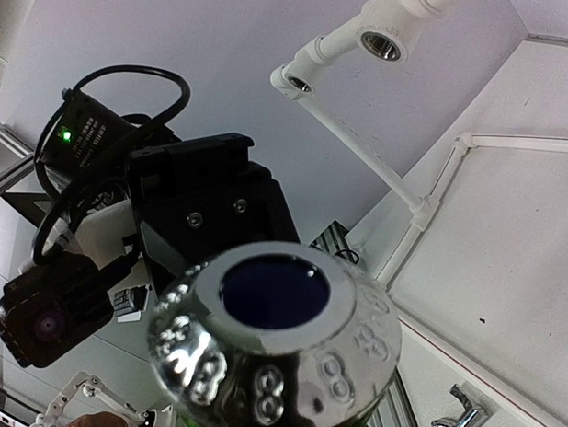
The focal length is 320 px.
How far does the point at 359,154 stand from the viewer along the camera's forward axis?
19.59 inches

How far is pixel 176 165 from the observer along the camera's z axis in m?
0.136

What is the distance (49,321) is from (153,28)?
633mm

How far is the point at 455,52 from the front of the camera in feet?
1.968

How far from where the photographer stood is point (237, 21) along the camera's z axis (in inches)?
21.78

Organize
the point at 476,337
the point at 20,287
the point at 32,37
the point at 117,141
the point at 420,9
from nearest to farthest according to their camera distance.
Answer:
1. the point at 20,287
2. the point at 420,9
3. the point at 117,141
4. the point at 476,337
5. the point at 32,37

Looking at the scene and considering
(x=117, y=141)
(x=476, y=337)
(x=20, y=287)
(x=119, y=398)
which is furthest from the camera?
(x=119, y=398)

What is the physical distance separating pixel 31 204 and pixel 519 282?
0.940 metres

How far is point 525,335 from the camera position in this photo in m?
0.309

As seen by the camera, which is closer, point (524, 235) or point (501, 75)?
point (524, 235)

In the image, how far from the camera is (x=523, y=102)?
494mm

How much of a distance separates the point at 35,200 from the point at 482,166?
965 millimetres

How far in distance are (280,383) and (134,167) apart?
11.3cm

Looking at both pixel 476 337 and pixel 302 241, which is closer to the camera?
pixel 476 337

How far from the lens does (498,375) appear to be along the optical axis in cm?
30.9

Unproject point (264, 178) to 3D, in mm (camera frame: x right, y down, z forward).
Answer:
(-10, -17, 152)

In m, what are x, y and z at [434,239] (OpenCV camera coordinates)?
(0.280, 0.048, 0.545)

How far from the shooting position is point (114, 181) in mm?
179

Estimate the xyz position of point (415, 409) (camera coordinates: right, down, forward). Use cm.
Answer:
(19.5, 28.7, 37.6)

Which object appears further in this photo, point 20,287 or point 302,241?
point 302,241

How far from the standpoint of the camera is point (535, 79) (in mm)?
485

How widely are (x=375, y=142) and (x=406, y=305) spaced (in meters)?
0.376

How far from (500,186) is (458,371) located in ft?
1.045
